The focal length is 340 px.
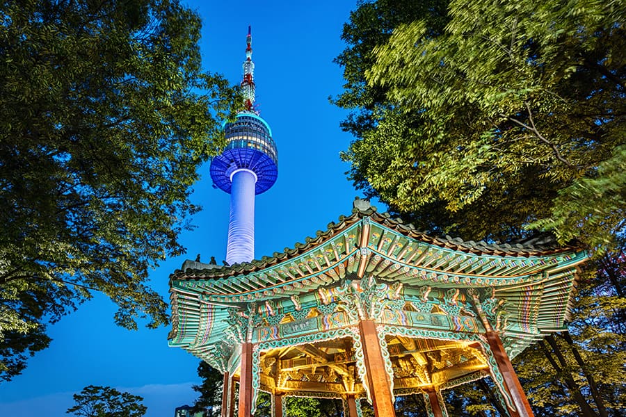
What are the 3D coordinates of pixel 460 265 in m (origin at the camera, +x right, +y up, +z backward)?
(2.65, -1.03, -6.16)

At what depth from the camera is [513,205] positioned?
37.4ft

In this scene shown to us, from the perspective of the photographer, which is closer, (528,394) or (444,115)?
(444,115)

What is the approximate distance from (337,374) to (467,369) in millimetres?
4076

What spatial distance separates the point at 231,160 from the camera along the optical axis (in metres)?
37.7

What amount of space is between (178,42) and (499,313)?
991 cm

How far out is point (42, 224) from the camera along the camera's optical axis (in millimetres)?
8680

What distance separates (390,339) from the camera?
9.54 metres

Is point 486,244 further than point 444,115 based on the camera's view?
No

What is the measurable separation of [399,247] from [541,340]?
1126 centimetres

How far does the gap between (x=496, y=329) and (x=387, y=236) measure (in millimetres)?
3468

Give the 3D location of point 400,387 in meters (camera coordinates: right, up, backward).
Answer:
(2.67, -5.44, -10.42)

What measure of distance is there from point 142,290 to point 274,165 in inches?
1185

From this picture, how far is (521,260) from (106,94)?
9.66 meters

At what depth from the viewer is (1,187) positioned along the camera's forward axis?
324 inches

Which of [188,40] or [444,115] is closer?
[444,115]

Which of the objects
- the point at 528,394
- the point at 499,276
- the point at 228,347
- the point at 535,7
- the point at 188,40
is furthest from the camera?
the point at 528,394

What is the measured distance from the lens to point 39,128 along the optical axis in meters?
7.20

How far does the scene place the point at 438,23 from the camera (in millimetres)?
9289

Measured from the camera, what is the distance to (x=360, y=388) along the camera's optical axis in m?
10.8

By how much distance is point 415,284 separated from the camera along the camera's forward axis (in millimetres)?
6617

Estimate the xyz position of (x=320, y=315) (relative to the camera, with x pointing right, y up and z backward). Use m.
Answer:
(0.14, -1.99, -6.41)

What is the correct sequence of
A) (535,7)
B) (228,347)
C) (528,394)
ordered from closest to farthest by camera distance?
(535,7) → (228,347) → (528,394)
